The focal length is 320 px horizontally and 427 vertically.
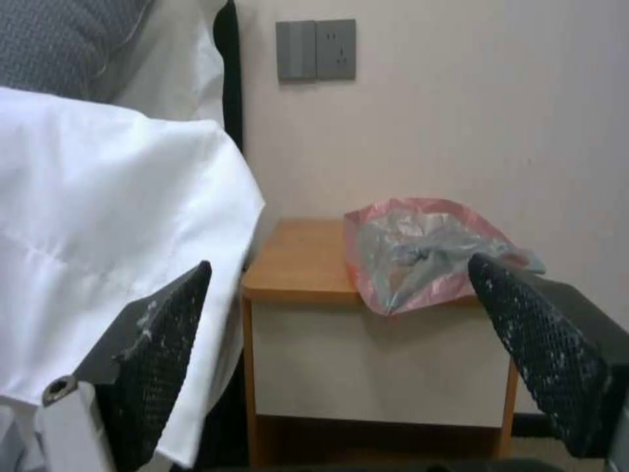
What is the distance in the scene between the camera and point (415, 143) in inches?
27.58

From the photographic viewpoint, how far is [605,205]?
2.347ft

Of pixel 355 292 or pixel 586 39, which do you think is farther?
pixel 586 39

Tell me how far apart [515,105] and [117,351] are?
2.627 feet

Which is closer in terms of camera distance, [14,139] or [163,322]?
[163,322]

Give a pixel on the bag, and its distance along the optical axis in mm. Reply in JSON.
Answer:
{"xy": [420, 252], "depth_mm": 482}

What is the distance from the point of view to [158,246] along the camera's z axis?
16.5 centimetres

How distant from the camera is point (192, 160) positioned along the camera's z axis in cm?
18.0

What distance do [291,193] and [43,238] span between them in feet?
1.951

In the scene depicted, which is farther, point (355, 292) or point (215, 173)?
point (355, 292)

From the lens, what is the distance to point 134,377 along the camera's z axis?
7.7 cm

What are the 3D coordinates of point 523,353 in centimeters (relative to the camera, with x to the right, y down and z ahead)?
(6.1, 2.5, 9.2)

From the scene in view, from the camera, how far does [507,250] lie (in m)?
0.414

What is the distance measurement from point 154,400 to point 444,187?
732 mm

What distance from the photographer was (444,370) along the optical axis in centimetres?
47.0

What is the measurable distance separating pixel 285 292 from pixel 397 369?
0.625ft

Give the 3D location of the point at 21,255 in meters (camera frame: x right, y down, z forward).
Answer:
(-0.139, 0.005, 0.150)

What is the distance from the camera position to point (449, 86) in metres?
0.670
